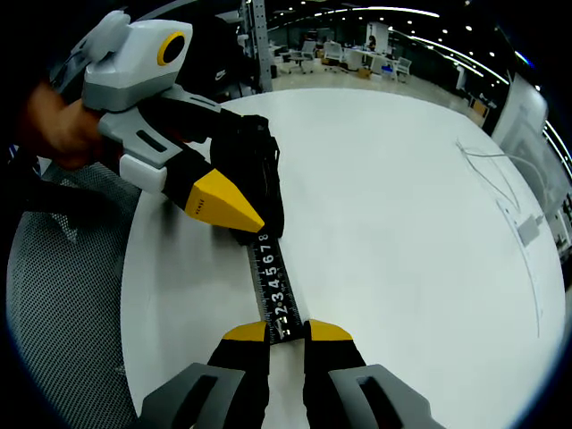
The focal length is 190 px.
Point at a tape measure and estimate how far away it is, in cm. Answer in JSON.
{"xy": [277, 303], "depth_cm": 11.3}
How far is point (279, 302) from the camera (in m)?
0.113
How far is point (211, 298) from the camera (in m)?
0.135
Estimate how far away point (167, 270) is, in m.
0.149
